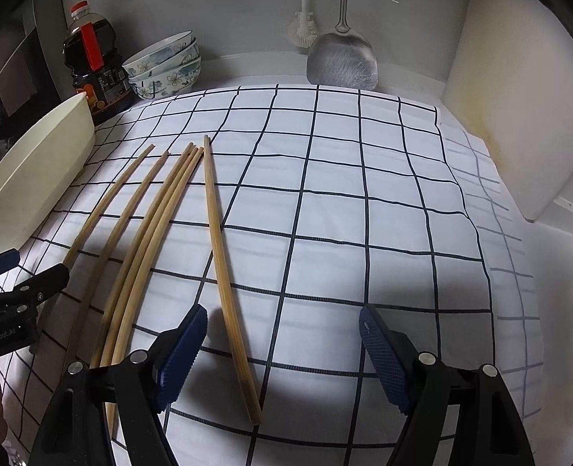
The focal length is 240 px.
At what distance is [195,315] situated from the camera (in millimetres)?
99

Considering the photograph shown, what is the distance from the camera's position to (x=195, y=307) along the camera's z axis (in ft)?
0.342

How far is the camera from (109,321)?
0.113m

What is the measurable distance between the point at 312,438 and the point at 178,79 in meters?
0.396

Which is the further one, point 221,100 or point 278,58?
point 278,58

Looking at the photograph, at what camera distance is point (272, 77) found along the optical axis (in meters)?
0.330

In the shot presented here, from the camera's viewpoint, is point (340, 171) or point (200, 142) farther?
point (200, 142)

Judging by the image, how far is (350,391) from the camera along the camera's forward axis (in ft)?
0.316

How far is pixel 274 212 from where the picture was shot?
0.528 ft

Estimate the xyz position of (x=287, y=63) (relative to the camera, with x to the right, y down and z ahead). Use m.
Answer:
(0.002, -0.275, 0.320)

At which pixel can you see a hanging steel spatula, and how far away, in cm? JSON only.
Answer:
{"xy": [341, 59], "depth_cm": 23.8}

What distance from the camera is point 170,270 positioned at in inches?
5.37

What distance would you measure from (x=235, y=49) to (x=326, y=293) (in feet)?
1.306

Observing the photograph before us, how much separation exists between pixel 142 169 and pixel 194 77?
0.191 m

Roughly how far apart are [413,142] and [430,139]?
25 millimetres

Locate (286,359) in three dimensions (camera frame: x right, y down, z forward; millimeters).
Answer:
(0, 63, 108)

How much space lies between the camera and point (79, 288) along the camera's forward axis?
0.128 meters
